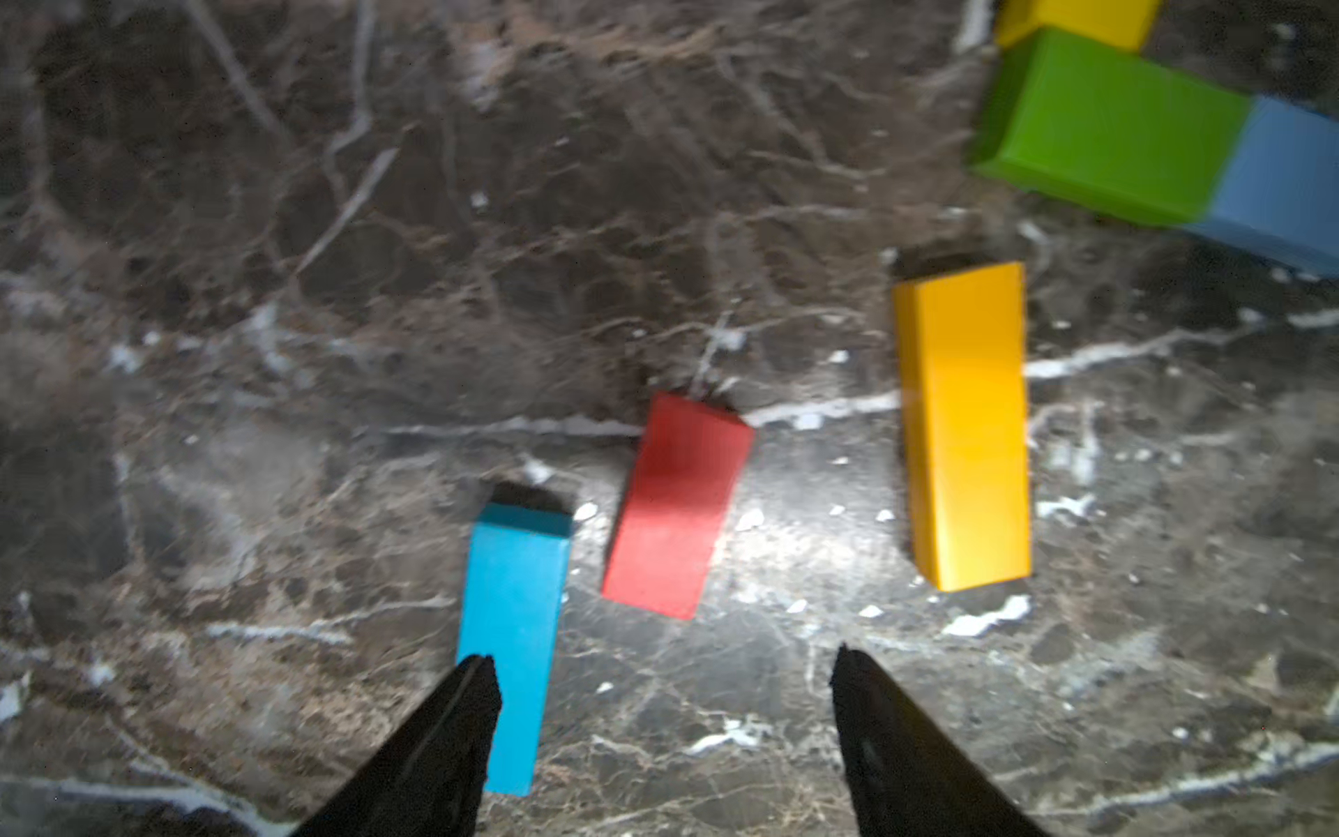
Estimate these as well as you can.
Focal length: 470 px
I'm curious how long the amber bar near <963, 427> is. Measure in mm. 90 mm
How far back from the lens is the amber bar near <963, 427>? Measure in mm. 135 mm
